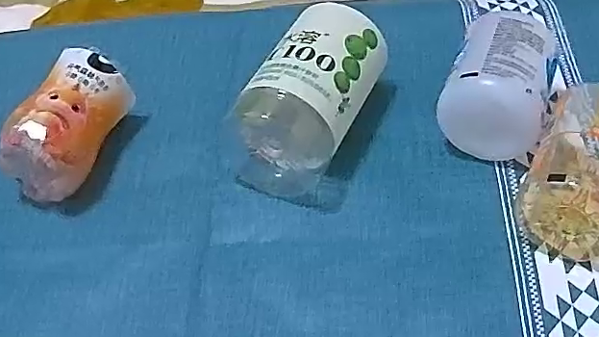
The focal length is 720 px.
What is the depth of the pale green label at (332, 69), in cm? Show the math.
Actual span: about 6.0 cm
Edge pixels: (281, 39), (369, 91)
Apparent span = sqrt((369 - 281)^2 + (91 - 39)^2) = 102 px
Distance = focal length * actual span / apparent span = 720 * 6.0 / 102 = 42.4 cm
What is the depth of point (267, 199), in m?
0.418
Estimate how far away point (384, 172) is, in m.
0.425
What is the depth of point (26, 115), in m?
0.391
